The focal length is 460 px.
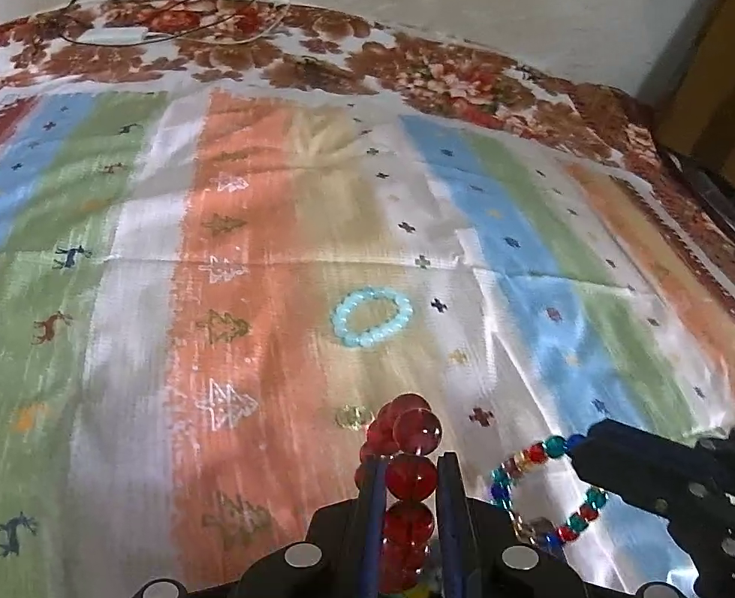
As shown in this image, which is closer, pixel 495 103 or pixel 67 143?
pixel 67 143

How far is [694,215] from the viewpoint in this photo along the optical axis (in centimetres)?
91.8

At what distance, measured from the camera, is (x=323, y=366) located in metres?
0.34

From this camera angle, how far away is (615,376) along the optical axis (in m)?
0.43

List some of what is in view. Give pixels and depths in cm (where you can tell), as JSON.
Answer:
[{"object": "turquoise bracelet", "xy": [372, 318]}, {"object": "red bead bracelet", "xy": [407, 484]}, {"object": "striped blanket", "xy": [100, 327], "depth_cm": 30.8}, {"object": "small gold ring", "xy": [350, 417]}]

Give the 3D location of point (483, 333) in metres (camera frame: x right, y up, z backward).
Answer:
(0.106, -0.030, -0.413)

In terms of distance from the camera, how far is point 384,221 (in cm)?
49.7

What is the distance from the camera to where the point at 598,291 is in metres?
0.54

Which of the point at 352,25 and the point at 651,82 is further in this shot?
the point at 651,82

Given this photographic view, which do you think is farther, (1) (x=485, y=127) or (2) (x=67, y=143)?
(1) (x=485, y=127)

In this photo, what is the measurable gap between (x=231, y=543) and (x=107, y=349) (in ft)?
0.54

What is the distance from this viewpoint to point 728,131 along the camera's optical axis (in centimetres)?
90.6

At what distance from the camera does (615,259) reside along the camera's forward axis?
621 millimetres

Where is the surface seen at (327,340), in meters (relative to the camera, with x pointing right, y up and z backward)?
(-0.031, -0.032, -0.360)

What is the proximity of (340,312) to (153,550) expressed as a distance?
23.8 cm

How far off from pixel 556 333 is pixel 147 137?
0.54 metres

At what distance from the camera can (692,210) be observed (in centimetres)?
93.3

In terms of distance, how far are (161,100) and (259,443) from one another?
552 mm
